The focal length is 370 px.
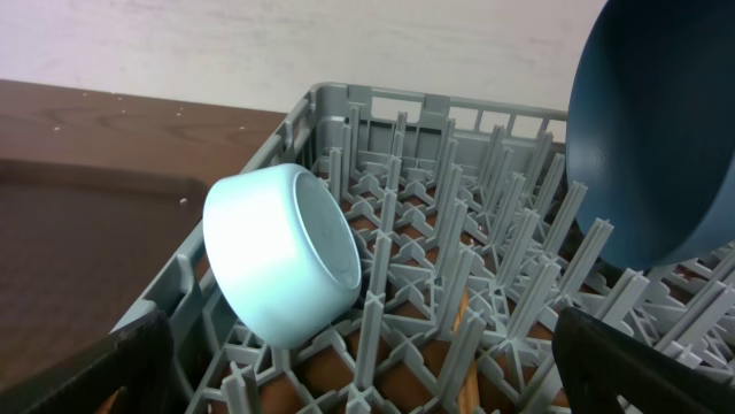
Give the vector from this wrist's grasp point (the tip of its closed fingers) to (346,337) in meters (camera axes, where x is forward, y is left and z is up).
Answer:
(0.179, 0.013, -0.062)

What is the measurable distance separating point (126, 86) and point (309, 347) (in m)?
0.597

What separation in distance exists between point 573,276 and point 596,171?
0.329 ft

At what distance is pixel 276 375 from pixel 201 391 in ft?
0.147

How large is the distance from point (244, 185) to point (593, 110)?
31.1 centimetres

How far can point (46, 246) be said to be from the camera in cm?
32.6

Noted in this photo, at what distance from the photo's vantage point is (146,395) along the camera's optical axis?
85 mm

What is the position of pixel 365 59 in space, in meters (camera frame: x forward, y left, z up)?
(0.558, -0.003, 0.218)

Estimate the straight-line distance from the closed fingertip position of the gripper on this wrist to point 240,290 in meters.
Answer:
0.113

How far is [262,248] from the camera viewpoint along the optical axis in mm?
191

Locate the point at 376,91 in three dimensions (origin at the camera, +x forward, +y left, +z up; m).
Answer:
(0.450, -0.015, 0.137)

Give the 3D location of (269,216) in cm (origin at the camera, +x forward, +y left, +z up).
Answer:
(19.7, 5.0, -0.6)

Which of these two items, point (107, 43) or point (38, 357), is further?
point (107, 43)

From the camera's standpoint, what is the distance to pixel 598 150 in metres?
0.333

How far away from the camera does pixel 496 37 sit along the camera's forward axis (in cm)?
52.2

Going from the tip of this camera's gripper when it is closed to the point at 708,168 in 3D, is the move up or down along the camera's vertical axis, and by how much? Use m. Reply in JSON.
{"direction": "up", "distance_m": 0.059}

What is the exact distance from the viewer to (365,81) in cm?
57.6

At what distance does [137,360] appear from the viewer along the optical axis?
3.05 inches

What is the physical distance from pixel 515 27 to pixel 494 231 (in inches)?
12.70

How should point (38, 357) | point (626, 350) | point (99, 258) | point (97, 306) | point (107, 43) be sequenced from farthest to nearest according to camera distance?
point (107, 43), point (99, 258), point (97, 306), point (38, 357), point (626, 350)

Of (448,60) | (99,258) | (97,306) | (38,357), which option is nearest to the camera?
(38,357)

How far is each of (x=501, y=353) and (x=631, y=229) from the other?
0.448ft

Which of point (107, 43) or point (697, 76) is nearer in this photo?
point (697, 76)

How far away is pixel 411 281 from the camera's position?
1.059ft

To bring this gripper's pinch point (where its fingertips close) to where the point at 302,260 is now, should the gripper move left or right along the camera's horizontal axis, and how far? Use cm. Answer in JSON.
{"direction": "left", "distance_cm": 3.2}

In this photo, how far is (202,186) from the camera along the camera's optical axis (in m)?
0.420
